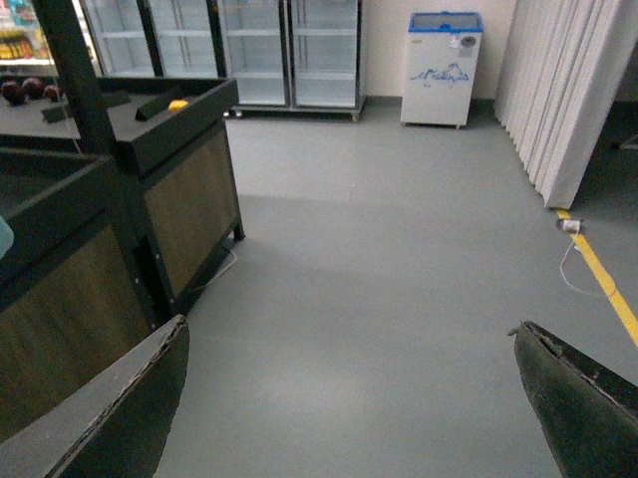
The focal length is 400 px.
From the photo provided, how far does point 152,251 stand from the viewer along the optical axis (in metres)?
1.106

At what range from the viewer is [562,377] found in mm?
82

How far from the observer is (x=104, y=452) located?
0.220ft

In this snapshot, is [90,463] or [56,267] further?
[56,267]

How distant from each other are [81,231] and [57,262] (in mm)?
86

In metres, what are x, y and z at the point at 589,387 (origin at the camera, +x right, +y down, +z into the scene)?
(0.052, 0.028, 0.075)

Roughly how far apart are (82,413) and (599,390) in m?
0.093

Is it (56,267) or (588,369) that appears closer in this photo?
(588,369)

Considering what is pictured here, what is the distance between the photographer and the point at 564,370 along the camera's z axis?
81 millimetres

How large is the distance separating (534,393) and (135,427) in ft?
0.284

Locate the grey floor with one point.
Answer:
[379, 259]

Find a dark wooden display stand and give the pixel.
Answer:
(189,199)

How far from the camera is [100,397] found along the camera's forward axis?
70 millimetres

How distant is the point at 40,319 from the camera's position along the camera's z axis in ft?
2.544

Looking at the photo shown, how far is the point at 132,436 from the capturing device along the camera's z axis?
2.93 inches

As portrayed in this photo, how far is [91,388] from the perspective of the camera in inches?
2.80

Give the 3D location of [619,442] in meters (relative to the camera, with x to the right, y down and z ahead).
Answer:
(0.053, 0.035, 0.070)

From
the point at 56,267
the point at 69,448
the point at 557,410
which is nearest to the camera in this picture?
the point at 69,448
